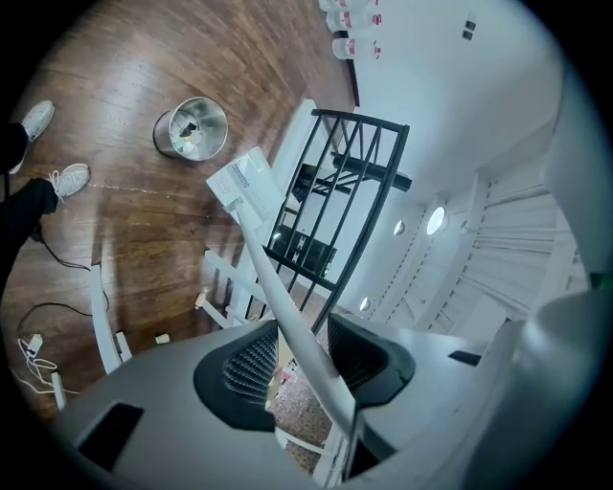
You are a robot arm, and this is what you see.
> Give the depth of the trash can relative to the camera. No need to be exact.
Around 0.5 m.
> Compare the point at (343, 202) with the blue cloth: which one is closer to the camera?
I don't see the blue cloth anywhere in the frame.
